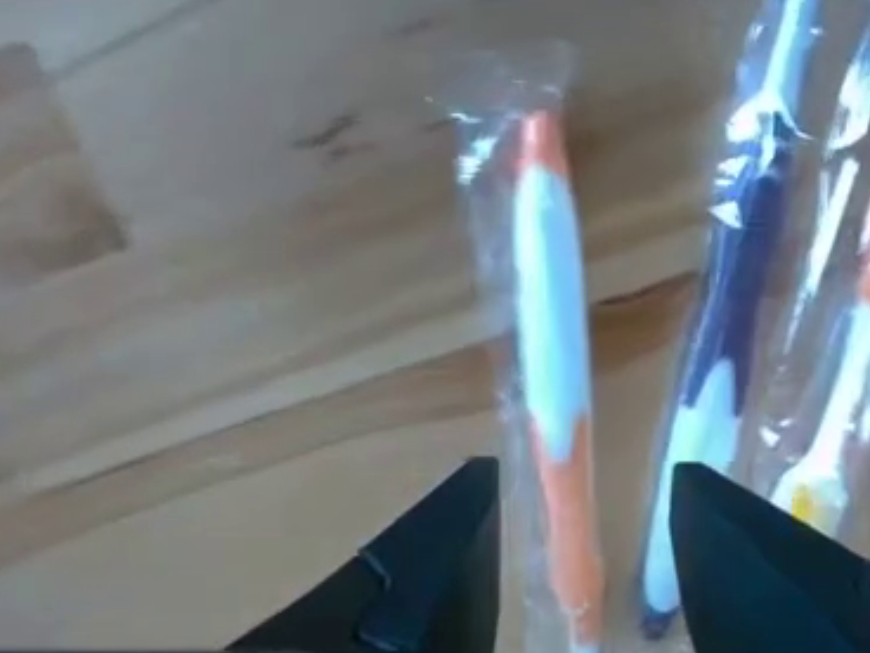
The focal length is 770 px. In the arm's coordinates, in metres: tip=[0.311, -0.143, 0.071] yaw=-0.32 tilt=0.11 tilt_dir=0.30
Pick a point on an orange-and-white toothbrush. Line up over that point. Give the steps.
Orange-and-white toothbrush: at (547, 249)
Spot straight below the gripper: (538, 381)
Offset right in the image: about 0.002 m
Offset up in the image: about 0.027 m
Image right, in the arm's axes = (cos(yaw), sin(yaw)) = (cos(-0.32), sin(-0.32)) = (0.949, -0.315)
Image up, in the arm's axes = (-sin(yaw), cos(yaw)) = (0.315, 0.949)
Move = offset right * image right + offset up * image up = 0.002 * (0.949, -0.315) + 0.027 * (0.315, 0.949) = (0.010, 0.025) m
New position = tip + move = (0.311, -0.143) + (0.010, 0.025) = (0.321, -0.118) m
Length of the move = sqrt(0.010^2 + 0.025^2) = 0.027 m
Lined up before moving (within 0.02 m)? 0.027 >= 0.02, so no
